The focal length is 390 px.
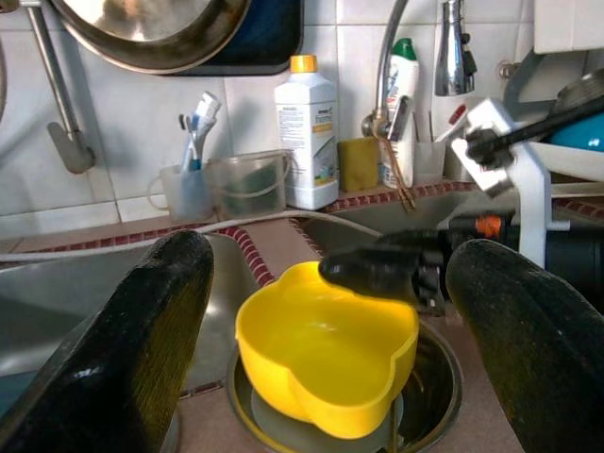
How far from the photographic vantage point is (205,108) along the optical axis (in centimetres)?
51.6

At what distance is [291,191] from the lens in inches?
23.68

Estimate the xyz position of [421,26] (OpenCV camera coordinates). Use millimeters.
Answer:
(207, -349, 666)

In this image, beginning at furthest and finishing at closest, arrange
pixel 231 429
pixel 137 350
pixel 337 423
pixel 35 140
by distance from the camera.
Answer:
pixel 35 140 > pixel 231 429 > pixel 337 423 > pixel 137 350

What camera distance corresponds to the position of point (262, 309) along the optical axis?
0.847ft

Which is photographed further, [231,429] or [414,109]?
[414,109]

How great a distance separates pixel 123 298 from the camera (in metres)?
0.067

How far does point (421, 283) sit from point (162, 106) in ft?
1.655

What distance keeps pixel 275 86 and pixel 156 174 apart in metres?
0.237

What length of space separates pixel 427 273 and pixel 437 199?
520mm

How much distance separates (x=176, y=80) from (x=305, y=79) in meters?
0.193

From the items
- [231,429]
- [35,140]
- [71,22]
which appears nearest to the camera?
[231,429]

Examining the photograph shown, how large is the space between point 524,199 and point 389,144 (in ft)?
1.614

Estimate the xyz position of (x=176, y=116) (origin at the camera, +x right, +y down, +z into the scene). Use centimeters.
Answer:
(-19.5, -16.5, 58.1)

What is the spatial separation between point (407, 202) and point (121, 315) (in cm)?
64.4

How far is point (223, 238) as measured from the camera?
0.547m

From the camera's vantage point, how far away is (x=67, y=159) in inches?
19.25

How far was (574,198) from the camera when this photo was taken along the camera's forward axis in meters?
0.585

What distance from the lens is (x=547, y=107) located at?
0.732 metres

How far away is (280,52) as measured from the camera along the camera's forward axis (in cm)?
56.4

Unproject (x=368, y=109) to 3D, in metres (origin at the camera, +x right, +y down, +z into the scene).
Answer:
(0.116, -0.207, 0.681)

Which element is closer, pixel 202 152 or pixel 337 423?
pixel 337 423
